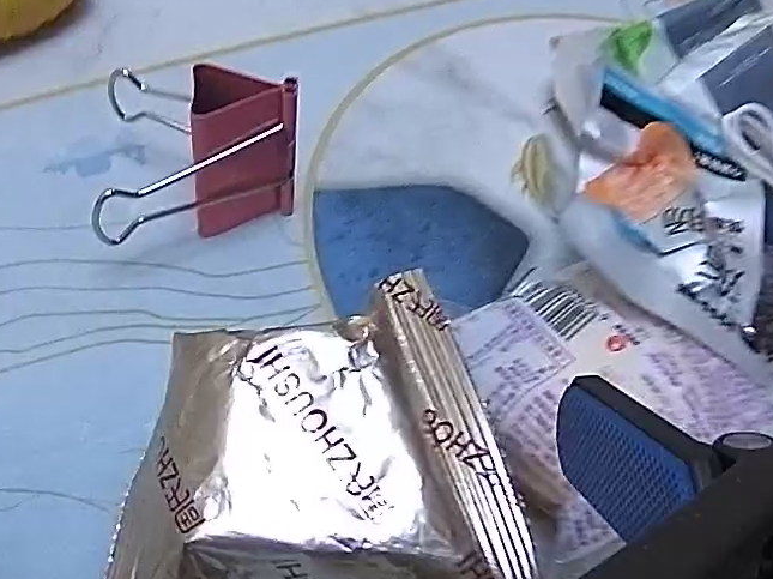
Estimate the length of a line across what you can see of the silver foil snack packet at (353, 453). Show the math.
Physical size: about 8.0 cm
Edges: (144, 458), (497, 450)
Size in the image = sqrt((497 - 144)^2 + (458 - 450)^2) = 353 px
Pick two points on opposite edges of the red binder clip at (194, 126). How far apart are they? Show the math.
Physical size: about 4.5 cm
Edges: (194, 66), (194, 212)
Size in the image = 212 - 66 = 146 px
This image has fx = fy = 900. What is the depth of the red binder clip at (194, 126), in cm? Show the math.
Depth = focal length * physical size / size in the image = 900 * 4.5 / 146 = 27.7 cm
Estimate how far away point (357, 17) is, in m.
0.376
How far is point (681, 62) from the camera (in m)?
0.288
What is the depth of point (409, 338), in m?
0.207
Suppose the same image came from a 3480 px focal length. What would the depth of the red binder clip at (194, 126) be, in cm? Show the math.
Depth = focal length * physical size / size in the image = 3480 * 4.5 / 146 = 107.3 cm
